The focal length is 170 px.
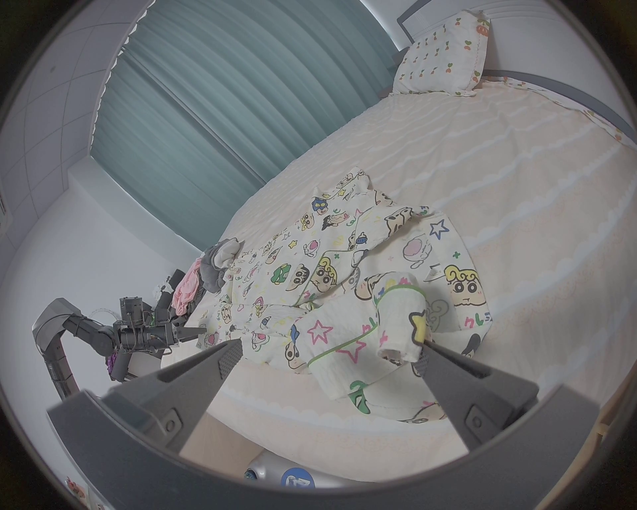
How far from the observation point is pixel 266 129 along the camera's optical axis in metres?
1.253

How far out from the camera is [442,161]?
232 millimetres

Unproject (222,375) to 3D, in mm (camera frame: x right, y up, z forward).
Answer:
(-48, -59, 68)

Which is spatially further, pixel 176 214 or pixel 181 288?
pixel 176 214

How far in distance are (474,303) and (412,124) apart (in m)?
0.509

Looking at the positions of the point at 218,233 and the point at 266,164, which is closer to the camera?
the point at 266,164

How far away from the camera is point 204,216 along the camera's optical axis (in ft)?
6.393

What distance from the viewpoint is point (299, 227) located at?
40.9cm

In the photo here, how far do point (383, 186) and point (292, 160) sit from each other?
143.8 cm

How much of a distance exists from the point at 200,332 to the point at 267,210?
57.7 centimetres

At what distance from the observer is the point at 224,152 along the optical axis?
54.41 inches

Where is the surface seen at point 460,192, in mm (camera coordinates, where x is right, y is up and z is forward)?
(194, 86, 185)

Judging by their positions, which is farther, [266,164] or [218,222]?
[218,222]

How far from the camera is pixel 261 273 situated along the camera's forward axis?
38.3 centimetres

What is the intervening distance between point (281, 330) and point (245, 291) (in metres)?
0.234

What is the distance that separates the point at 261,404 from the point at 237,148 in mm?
1818

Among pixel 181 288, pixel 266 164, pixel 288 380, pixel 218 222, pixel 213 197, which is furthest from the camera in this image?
pixel 218 222

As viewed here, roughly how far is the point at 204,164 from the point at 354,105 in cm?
154.8

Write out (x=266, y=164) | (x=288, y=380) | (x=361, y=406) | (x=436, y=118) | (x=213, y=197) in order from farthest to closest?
(x=213, y=197)
(x=266, y=164)
(x=436, y=118)
(x=288, y=380)
(x=361, y=406)

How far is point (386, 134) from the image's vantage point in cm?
43.0

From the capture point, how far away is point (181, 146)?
127.7 cm

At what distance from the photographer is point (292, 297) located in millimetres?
263

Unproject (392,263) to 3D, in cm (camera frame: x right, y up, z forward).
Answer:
(9.1, -0.9, 20.0)
